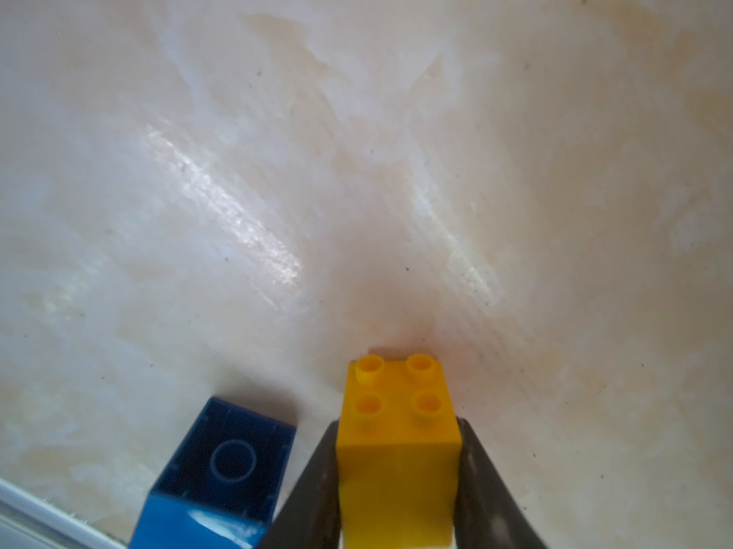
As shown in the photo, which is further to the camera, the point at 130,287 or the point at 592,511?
the point at 592,511

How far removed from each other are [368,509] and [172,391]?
0.075 m

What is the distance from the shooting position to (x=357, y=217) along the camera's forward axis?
0.090 metres

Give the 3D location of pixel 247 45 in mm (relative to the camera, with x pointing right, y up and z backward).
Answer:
(-29, 53, -77)

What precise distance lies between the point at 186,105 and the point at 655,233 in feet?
0.461

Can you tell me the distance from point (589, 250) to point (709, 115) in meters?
0.047

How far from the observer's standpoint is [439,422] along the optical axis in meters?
0.081

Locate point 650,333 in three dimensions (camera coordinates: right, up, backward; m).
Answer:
(0.102, -0.020, -0.100)

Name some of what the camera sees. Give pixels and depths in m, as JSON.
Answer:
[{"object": "blue brick", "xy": [224, 470], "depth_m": 0.099}, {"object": "yellow brick", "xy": [397, 465], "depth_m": 0.077}, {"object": "worktop", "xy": [428, 166], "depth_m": 0.084}]

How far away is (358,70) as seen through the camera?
7.7 centimetres

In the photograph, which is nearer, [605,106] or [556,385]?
[605,106]

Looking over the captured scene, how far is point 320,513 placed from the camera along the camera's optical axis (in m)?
0.067

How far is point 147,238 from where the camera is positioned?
9.5 cm

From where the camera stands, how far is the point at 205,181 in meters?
0.088

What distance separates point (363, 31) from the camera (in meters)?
0.074

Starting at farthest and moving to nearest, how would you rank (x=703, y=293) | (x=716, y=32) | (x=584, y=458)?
(x=584, y=458)
(x=703, y=293)
(x=716, y=32)

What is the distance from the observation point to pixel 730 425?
0.114 metres

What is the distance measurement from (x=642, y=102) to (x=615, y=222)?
0.104 feet
